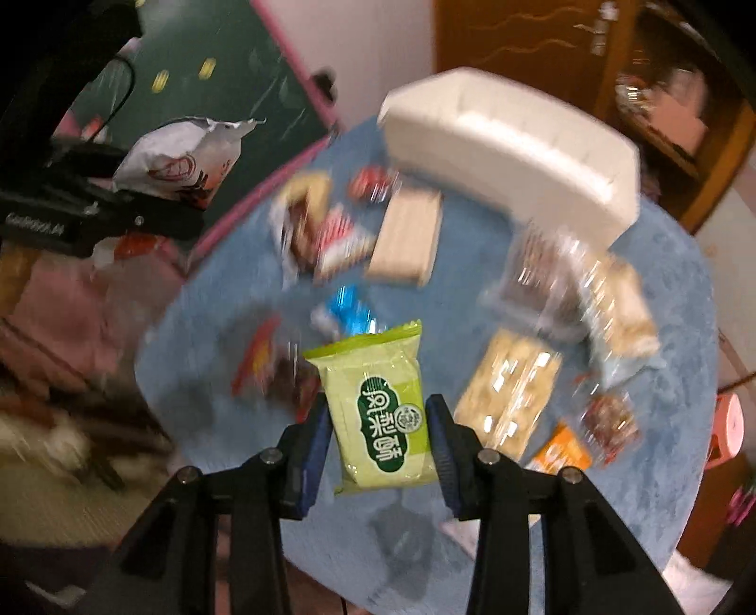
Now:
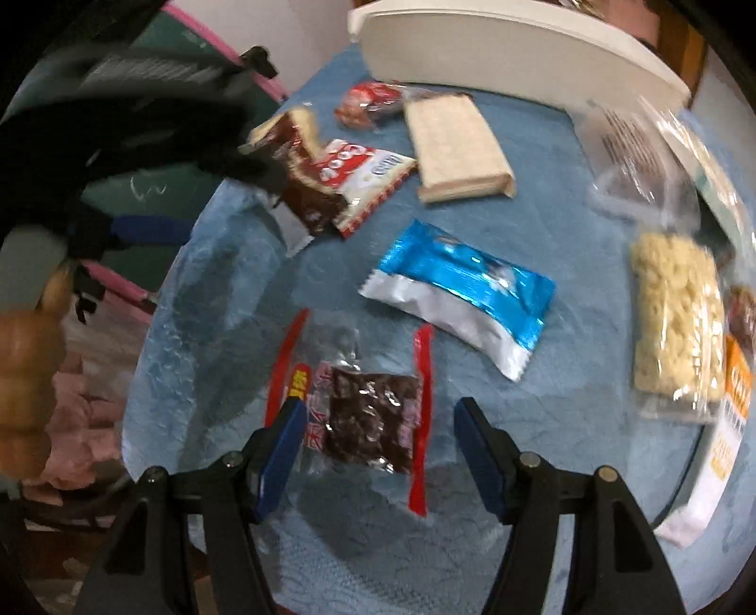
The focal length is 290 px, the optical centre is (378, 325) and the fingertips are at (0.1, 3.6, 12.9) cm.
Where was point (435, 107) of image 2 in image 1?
[411, 201]
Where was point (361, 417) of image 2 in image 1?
[287, 376]
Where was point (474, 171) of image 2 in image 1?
[403, 258]
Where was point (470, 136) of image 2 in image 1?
[417, 232]
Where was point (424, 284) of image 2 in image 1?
[338, 324]
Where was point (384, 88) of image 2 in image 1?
[384, 174]
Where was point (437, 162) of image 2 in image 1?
[385, 246]
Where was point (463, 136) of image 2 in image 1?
[413, 230]
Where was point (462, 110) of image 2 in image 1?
[425, 209]
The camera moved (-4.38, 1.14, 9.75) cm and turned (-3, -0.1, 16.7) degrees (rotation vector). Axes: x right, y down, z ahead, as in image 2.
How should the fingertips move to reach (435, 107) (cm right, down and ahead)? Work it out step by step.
Same point in image 1: (411, 201)
Lens distortion: too large to triangulate
Depth ≈ 14.8 cm
Right of the camera ≈ 3.8 cm
Down from the camera ≈ -14.3 cm
Offset = (right, down, depth) − fingertips = (3.8, -14.3, 14.8) − (0.1, 3.6, 12.9) = (3.7, -17.9, 1.9) cm
Between the fingers? no
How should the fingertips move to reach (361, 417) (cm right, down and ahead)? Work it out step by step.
Same point in image 1: (287, 376)
Lens distortion: too large to triangulate
Depth ≈ 10.3 cm
Right of the camera = (x − centre x) × depth ÷ focal length = (361 − 378) × 10.3 ÷ 290 = -0.6 cm
Down from the camera = (y − centre y) × depth ÷ focal length = (417 − 325) × 10.3 ÷ 290 = 3.3 cm
Offset = (right, down, depth) − fingertips = (-0.6, 3.3, 10.3) − (0.1, 3.6, 12.9) = (-0.7, -0.3, -2.6) cm
Between the fingers? yes
